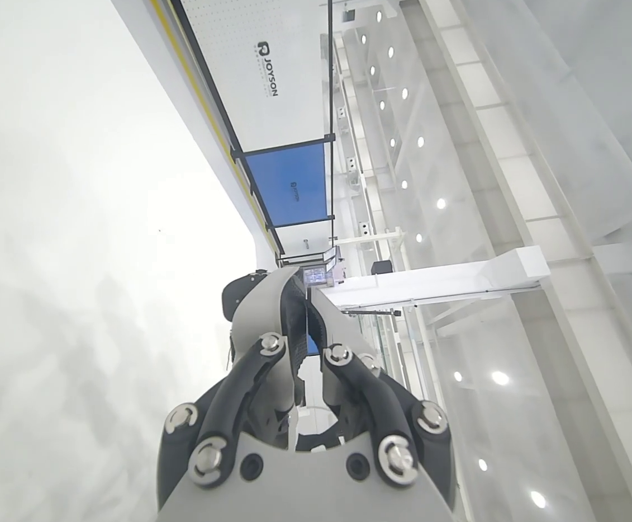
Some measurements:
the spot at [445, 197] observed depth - 16 feet
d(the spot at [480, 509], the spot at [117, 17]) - 23 feet
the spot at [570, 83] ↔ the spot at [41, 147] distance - 15 feet
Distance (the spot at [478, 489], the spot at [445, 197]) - 17 feet
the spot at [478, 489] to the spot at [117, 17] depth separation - 13 feet
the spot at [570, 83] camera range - 10 feet
